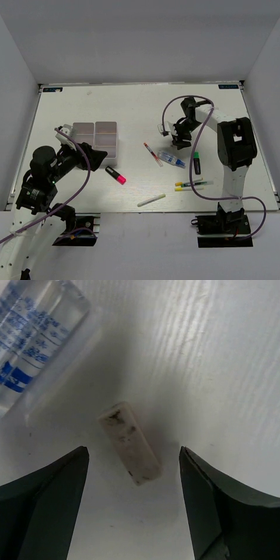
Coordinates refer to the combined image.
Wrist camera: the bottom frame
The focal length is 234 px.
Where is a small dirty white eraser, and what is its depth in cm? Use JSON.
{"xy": [130, 451], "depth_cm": 14.6}
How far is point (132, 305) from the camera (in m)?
0.127
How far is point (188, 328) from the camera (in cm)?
13.2
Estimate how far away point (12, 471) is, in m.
0.159
